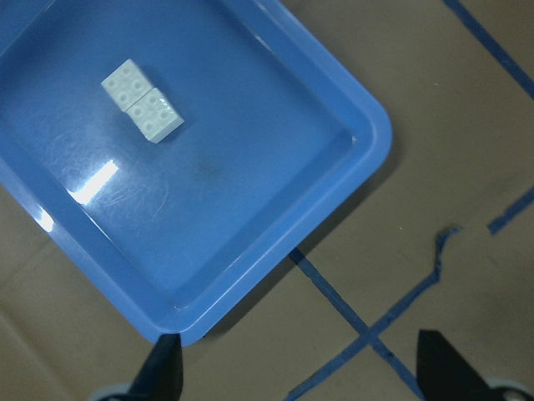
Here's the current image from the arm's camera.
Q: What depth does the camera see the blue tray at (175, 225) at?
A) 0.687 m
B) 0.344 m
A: B)
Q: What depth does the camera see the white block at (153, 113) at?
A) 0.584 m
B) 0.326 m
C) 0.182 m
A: B)
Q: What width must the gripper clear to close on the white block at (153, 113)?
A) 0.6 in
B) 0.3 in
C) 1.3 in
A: C)
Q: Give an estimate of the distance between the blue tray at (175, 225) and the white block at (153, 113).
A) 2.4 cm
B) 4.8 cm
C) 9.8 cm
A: C)
